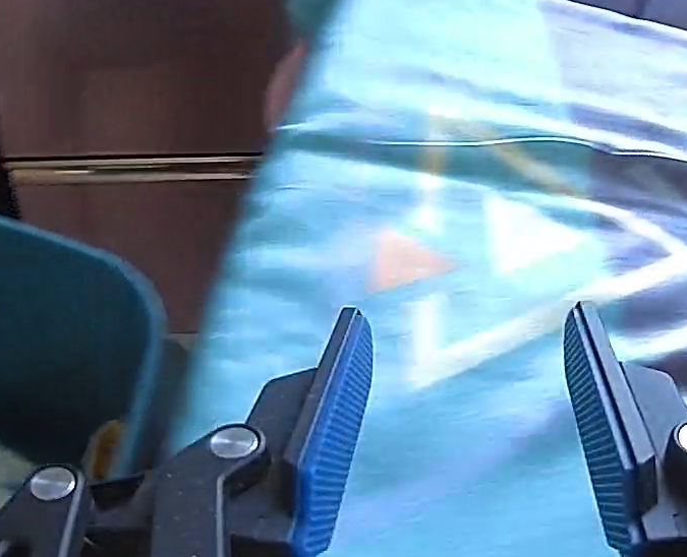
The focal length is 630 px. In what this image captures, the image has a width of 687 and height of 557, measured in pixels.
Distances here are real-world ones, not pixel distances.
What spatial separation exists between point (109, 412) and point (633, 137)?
31.8cm

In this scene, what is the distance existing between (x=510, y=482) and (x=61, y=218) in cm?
66.6

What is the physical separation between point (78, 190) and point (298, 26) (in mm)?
380

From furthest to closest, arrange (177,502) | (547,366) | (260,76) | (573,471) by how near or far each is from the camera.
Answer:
(260,76)
(547,366)
(573,471)
(177,502)

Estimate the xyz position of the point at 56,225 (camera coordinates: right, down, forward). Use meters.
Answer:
(-0.351, -0.050, 0.704)

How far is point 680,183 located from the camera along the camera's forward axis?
0.269m

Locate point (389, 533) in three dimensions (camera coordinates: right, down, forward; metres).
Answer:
(0.009, 0.067, 0.155)

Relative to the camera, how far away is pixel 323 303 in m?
0.203

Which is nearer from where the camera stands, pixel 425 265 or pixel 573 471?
pixel 573 471

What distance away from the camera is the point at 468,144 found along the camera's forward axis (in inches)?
10.28

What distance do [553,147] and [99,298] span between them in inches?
8.66

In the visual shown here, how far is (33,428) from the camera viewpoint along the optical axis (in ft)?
1.136

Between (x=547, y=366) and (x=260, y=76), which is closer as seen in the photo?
(x=547, y=366)

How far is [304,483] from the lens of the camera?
0.264 ft

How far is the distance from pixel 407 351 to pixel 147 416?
0.335 feet

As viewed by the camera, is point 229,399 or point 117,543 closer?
point 117,543

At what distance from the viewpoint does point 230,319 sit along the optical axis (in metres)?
0.195

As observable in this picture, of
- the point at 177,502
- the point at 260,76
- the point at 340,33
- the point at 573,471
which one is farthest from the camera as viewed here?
the point at 260,76

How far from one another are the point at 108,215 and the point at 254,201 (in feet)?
1.765

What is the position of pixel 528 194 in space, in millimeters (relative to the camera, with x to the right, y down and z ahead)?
(78, -35, 253)

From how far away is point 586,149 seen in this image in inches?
10.65

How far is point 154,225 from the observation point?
2.395 ft

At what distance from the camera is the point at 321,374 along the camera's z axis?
0.330 feet
